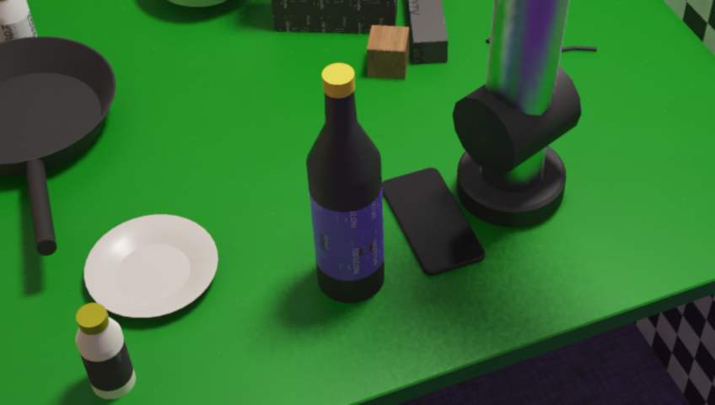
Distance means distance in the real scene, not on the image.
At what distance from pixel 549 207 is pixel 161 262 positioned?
450 mm

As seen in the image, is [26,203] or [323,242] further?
[26,203]

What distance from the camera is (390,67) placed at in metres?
1.508

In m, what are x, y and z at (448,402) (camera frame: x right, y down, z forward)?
(0.153, 0.335, 1.922)

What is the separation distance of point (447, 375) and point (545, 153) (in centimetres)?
31.7

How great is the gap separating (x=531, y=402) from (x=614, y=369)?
0.160m

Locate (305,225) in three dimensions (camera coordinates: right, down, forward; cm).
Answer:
(-6.1, 2.7, 135.2)

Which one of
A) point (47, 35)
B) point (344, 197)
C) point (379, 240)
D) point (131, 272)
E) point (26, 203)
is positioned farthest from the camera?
point (47, 35)

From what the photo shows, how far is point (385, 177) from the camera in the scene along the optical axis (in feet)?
4.596

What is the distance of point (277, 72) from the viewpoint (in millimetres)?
1541

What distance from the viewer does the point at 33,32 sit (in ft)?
5.133

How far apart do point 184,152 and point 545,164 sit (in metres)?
0.448

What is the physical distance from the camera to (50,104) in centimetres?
150.7

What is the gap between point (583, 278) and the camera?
4.212ft

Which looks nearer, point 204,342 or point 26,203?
point 204,342

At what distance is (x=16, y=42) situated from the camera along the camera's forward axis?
1536 mm

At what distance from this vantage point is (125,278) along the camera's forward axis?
4.275 feet
